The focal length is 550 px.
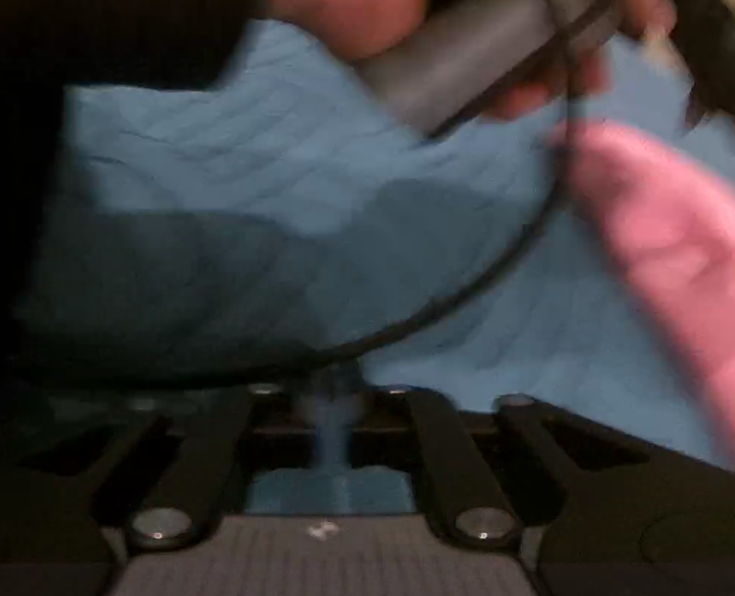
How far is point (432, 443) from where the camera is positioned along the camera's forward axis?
0.273ft

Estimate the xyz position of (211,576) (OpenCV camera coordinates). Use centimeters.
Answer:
(-1.6, 3.0, 5.2)

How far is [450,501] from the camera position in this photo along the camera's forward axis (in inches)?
2.61

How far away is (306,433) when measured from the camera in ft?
0.32

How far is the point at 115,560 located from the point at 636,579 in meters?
0.06

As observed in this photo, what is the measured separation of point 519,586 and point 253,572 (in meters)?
0.03

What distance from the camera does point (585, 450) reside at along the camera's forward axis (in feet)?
0.28

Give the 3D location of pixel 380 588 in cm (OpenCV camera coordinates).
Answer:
(0.2, 3.0, 5.2)

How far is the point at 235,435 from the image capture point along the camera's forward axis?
0.08m

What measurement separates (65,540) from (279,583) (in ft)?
0.08

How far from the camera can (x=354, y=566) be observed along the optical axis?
0.06 m

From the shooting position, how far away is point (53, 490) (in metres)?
0.06

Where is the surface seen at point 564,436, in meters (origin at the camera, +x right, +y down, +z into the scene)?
(0.033, 0.024, 0.088)

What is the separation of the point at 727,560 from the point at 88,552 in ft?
0.23

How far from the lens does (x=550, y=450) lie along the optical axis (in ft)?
0.26

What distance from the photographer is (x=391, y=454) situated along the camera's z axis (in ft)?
0.32

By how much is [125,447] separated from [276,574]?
0.04 m
